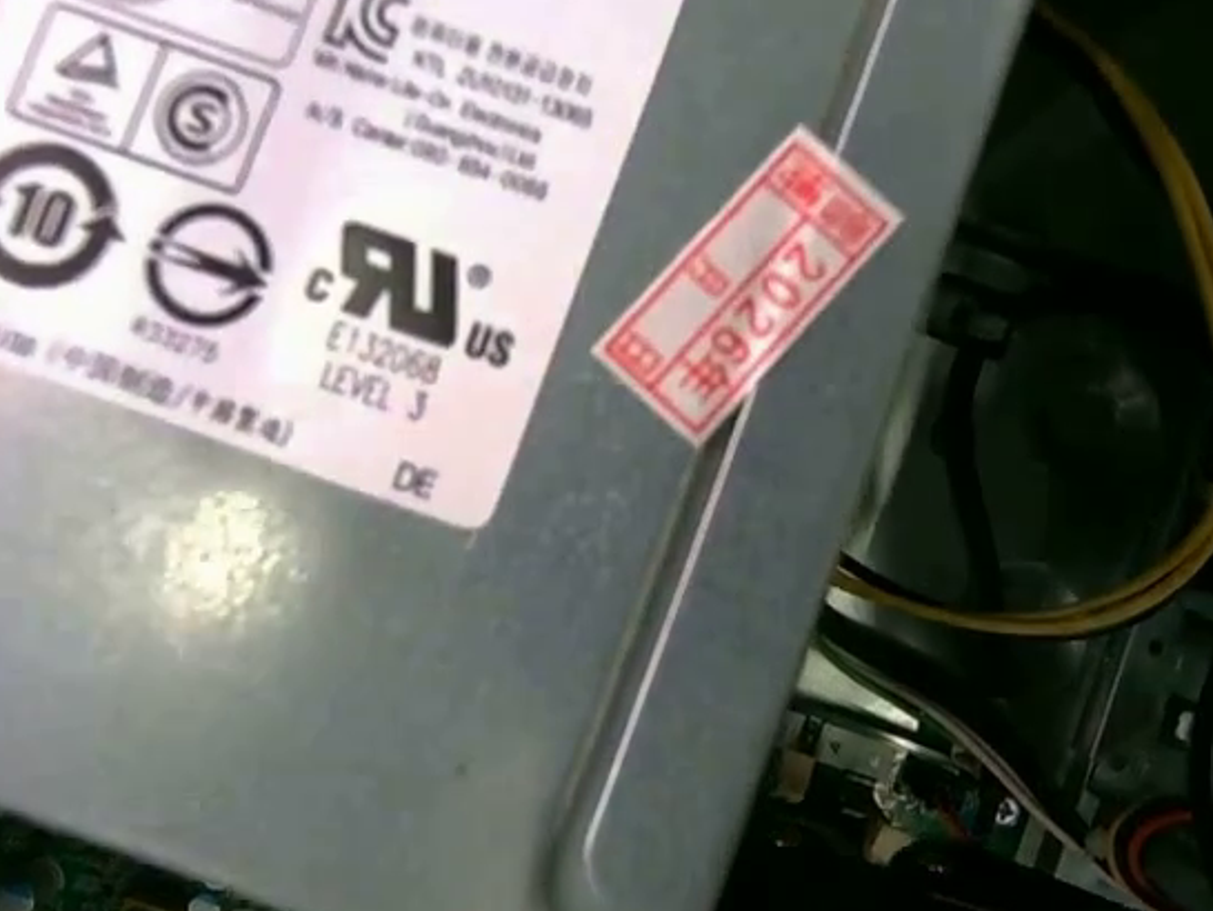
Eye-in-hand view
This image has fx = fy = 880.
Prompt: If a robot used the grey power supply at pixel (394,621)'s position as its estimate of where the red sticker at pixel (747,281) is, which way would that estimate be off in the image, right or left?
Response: left

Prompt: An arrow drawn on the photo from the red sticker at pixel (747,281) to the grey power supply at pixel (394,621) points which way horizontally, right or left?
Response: left

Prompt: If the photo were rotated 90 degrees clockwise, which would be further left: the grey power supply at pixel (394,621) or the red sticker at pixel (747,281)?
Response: the grey power supply

